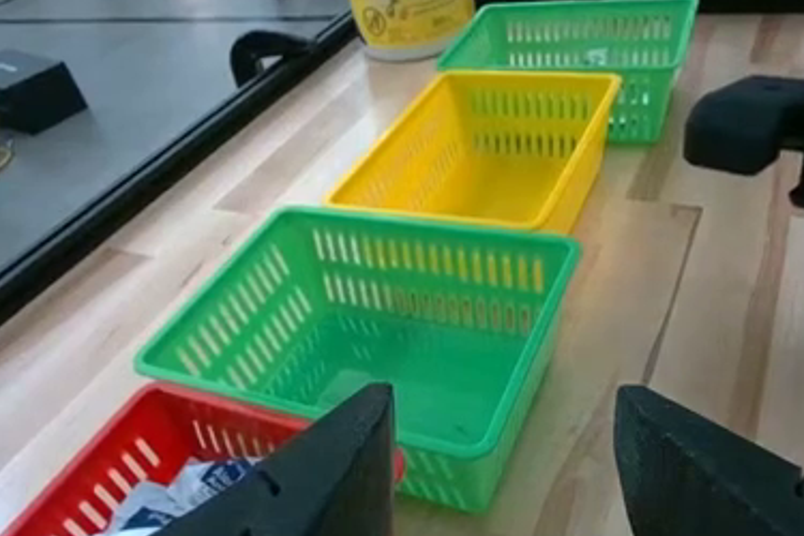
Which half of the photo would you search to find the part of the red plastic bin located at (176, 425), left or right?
Left
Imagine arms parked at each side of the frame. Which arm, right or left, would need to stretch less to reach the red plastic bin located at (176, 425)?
Left
